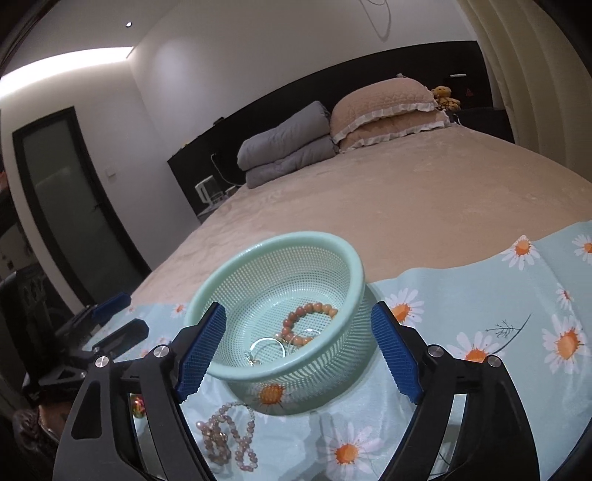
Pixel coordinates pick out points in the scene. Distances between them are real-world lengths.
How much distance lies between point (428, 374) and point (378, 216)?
0.39 m

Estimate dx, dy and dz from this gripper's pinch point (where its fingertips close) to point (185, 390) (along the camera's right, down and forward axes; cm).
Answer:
(-4.0, 1.5, -6.7)

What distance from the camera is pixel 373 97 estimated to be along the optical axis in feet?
3.30

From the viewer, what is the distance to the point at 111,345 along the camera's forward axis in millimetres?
116

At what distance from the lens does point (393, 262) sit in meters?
0.29

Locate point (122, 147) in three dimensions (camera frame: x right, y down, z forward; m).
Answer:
(-1.617, -0.923, 1.528)

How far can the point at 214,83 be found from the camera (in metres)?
1.52

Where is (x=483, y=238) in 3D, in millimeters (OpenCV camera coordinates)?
(258, -10, 234)

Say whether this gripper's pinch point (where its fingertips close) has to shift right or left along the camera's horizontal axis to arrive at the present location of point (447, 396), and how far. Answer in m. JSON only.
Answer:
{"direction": "right", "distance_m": 0.047}

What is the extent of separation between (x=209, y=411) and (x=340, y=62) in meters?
1.86

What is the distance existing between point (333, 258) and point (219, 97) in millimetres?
1973

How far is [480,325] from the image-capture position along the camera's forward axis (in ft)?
0.49

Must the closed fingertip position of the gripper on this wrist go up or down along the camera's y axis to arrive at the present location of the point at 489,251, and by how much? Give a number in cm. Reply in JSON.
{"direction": "up", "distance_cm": 3.0}

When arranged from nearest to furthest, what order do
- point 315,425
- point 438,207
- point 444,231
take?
point 315,425, point 444,231, point 438,207

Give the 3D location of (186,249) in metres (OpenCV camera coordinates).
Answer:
(-0.433, 0.013, 0.838)

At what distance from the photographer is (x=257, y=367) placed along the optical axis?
0.501 feet

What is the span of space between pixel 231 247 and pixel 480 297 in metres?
0.56

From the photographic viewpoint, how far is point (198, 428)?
0.574 feet

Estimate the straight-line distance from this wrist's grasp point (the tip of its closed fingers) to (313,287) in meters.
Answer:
0.19

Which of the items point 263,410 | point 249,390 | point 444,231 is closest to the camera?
point 263,410

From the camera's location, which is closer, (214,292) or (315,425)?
(315,425)

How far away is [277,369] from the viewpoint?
0.481 ft

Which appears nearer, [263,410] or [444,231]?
[263,410]

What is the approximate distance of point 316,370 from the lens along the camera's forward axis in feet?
0.68

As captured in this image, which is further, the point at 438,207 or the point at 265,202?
the point at 265,202

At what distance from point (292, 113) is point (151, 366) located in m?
1.75

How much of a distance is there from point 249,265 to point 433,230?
284mm
